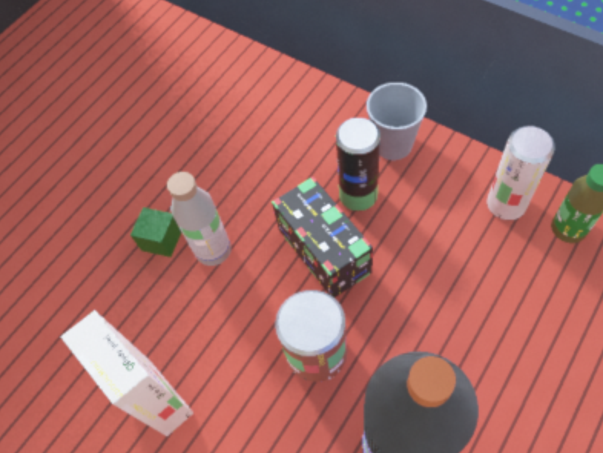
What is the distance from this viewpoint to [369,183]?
2.437 feet

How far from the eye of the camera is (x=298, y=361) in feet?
2.037

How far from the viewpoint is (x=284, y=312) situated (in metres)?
0.616

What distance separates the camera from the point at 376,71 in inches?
41.08

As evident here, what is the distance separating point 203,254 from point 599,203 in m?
0.484

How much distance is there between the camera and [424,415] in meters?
0.384

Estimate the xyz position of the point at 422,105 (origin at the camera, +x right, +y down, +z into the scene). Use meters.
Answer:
(0.161, -0.160, 0.781)

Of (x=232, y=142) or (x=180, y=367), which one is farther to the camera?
(x=232, y=142)

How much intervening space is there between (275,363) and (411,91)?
1.318 feet

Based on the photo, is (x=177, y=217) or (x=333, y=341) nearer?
(x=333, y=341)

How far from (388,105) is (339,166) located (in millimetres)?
152

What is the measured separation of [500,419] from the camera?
64.2 cm

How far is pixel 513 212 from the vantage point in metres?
0.749

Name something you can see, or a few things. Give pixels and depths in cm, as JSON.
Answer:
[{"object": "box", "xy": [324, 237], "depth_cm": 70.0}, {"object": "cube", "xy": [155, 232], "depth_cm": 75.9}, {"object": "can", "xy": [313, 335], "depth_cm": 60.0}]

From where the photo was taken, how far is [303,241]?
2.301 feet

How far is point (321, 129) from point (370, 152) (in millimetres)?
199

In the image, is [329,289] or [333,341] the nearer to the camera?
[333,341]

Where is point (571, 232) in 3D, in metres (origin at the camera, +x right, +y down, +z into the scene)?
(0.344, 0.007, 0.725)
